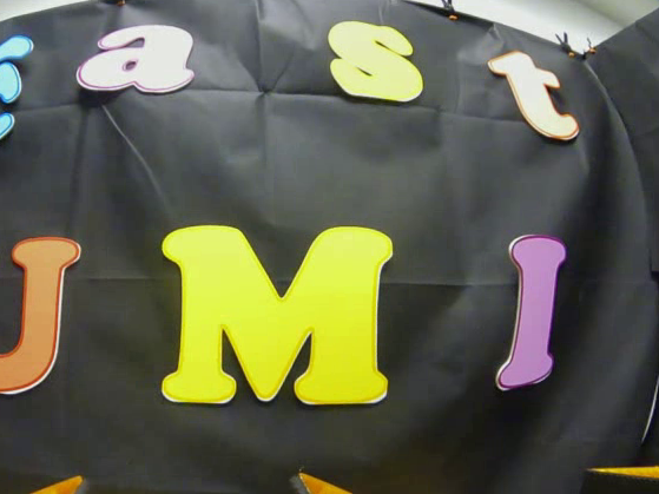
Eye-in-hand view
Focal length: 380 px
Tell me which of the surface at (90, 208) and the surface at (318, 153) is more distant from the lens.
The surface at (318, 153).
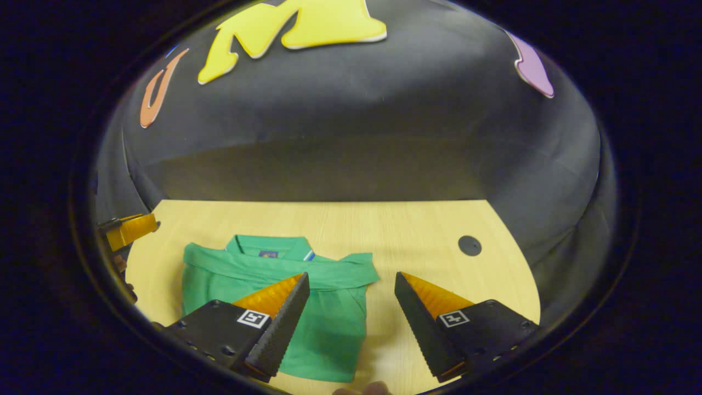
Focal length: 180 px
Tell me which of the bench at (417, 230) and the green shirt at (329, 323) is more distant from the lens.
The bench.
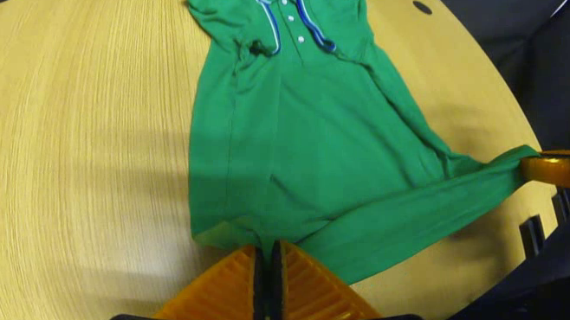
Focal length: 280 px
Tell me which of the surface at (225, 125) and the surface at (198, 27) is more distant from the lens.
The surface at (198, 27).
